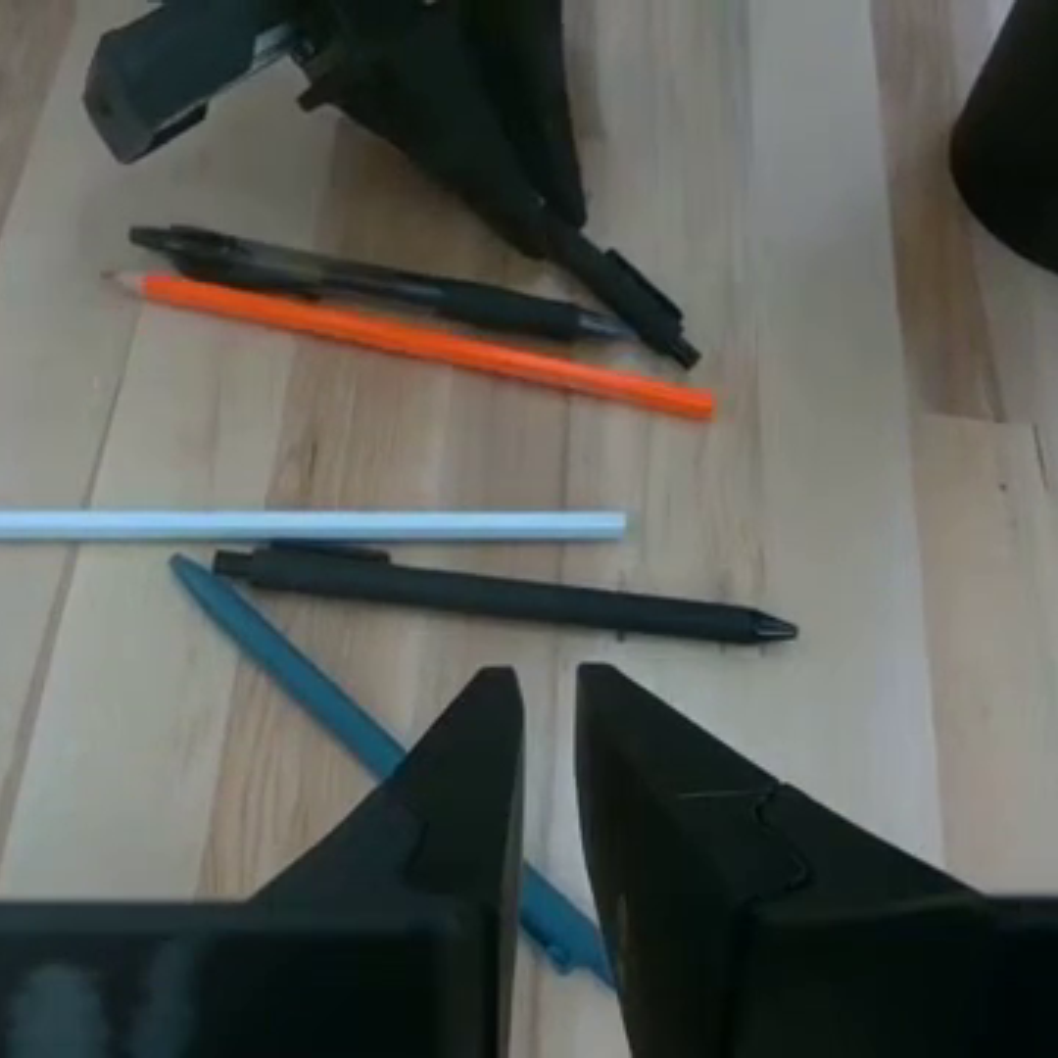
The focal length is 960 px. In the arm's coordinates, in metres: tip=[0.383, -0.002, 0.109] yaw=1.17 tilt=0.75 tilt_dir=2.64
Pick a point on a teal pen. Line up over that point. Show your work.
Teal pen: pixel (365, 750)
Going straight down, the gripper lands at: (447, 810)
Offset right in the image ≈ -0.019 m
Offset up in the image ≈ 0.012 m
Image right, in the arm's axes = (cos(yaw), sin(yaw)) = (cos(1.17), sin(1.17)) = (0.390, 0.921)
Image up, in the arm's axes = (-sin(yaw), cos(yaw)) = (-0.921, 0.390)
Move = offset right × image right + offset up × image up = -0.019 × (0.390, 0.921) + 0.012 × (-0.921, 0.390) = (-0.018, -0.013) m
New position = tip + move = (0.383, -0.002) + (-0.018, -0.013) = (0.365, -0.015) m
Length of the move = √((-0.018)² + (-0.013)²) = 0.022 m
Lined up before the move (within 0.02 m)? 0.022 ≥ 0.02, so no
